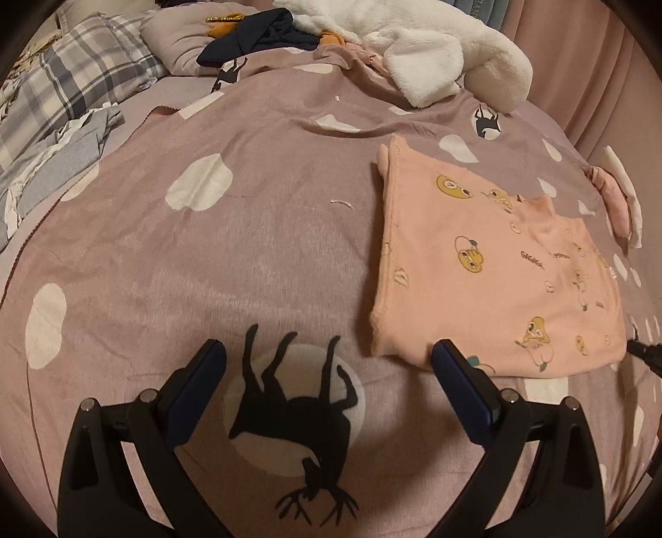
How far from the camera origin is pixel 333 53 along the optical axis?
0.319m

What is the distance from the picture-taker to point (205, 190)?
176 mm

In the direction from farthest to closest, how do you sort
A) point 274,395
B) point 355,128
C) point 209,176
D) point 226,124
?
point 355,128, point 226,124, point 209,176, point 274,395

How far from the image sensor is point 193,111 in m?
0.230

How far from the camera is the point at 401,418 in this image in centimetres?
10.8

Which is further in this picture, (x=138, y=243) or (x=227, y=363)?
(x=138, y=243)

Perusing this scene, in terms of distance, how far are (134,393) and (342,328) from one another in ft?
0.394

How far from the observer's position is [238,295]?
13.4 cm

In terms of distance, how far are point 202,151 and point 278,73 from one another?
19.3cm

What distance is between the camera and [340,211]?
0.184 m

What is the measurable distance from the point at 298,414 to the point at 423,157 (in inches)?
9.21

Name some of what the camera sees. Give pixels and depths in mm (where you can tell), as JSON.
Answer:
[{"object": "white fleece garment", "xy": [434, 54]}, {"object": "dark garment", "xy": [265, 37]}, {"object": "mauve bedspread", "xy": [248, 248], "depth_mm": 152}, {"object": "plaid pillow", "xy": [74, 78]}]

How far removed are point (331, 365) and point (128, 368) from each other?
11.1cm

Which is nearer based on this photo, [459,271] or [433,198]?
[459,271]

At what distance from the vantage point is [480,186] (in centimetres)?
22.5

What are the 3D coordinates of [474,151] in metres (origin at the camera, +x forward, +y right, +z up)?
(0.310, 0.215, 0.181)

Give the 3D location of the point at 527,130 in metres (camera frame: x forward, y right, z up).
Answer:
(0.367, 0.426, 0.306)

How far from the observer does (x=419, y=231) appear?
157mm
